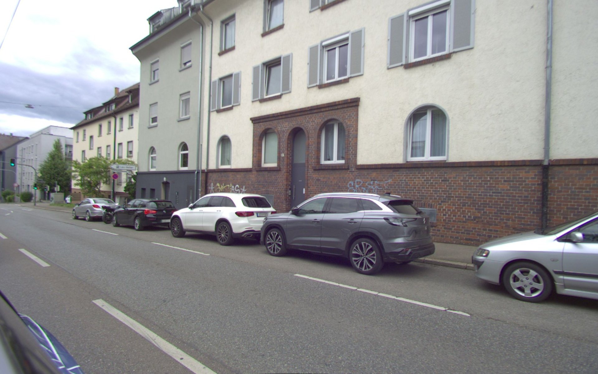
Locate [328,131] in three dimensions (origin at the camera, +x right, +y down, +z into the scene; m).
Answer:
(1.39, -2.17, 12.83)

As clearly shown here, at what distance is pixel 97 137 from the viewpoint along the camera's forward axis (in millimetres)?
39618

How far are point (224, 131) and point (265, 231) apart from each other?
9.82 m

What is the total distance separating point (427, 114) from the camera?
10.0 meters

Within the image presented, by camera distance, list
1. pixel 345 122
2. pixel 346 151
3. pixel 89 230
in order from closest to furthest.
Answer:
1. pixel 345 122
2. pixel 346 151
3. pixel 89 230

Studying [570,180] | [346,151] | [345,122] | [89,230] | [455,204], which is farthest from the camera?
[89,230]

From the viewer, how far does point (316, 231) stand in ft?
22.8

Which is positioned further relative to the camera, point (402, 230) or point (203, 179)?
point (203, 179)

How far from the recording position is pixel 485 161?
850cm

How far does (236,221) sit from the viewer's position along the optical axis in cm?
940

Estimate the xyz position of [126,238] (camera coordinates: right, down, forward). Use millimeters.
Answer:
(-5976, 1832, 11082)

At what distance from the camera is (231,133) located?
53.4ft

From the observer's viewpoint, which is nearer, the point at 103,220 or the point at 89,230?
the point at 89,230

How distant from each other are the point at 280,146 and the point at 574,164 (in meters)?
9.76

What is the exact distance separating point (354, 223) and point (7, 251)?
883 cm

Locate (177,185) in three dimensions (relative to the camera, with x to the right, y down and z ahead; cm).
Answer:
(-746, -3, 1982)

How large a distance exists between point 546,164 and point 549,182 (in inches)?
17.0

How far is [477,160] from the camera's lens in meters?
8.74

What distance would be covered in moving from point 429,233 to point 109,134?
39.4m

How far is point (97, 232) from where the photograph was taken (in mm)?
13256

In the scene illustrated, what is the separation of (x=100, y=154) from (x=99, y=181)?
5.79m

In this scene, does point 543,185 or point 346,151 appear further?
point 346,151

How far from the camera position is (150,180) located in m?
22.3
